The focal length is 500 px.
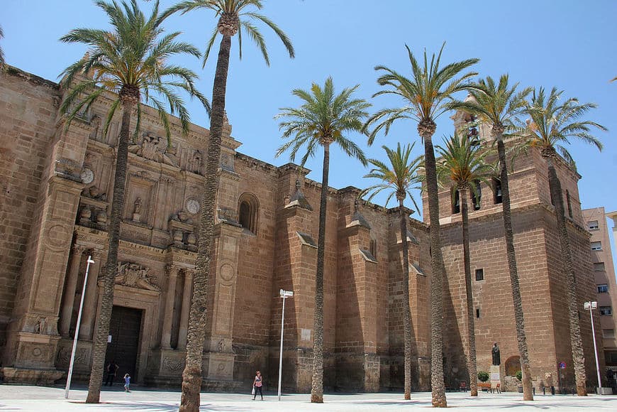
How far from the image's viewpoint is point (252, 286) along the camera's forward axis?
24281mm

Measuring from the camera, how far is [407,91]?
60.1 ft

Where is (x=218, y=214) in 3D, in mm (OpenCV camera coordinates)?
(-3937, 358, 22125)

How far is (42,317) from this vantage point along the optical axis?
16312mm

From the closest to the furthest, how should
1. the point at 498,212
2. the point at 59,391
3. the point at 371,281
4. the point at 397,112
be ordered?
the point at 59,391
the point at 397,112
the point at 371,281
the point at 498,212

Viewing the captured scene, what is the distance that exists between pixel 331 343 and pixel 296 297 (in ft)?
16.6

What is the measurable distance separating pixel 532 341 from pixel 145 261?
21.1m

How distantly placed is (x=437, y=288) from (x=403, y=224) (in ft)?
25.9

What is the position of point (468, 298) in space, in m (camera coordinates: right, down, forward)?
(7.67, 4.44, 24.19)

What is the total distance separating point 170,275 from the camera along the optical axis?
67.8 ft

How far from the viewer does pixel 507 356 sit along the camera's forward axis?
28.8m

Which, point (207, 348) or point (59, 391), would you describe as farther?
point (207, 348)

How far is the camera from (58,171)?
17.7 metres

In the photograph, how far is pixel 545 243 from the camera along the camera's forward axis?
94.6ft

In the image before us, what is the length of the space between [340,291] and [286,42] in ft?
51.0

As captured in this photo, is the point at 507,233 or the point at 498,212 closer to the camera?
the point at 507,233

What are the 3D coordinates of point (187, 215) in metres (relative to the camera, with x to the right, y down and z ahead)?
(-5.24, 0.41, 21.84)

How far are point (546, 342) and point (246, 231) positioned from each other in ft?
56.3

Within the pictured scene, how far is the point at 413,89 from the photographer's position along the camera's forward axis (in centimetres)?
1797

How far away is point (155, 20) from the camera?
15617 mm

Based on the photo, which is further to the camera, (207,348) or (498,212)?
(498,212)

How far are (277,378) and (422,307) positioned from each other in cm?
1048

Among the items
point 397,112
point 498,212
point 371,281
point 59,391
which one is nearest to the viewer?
point 59,391
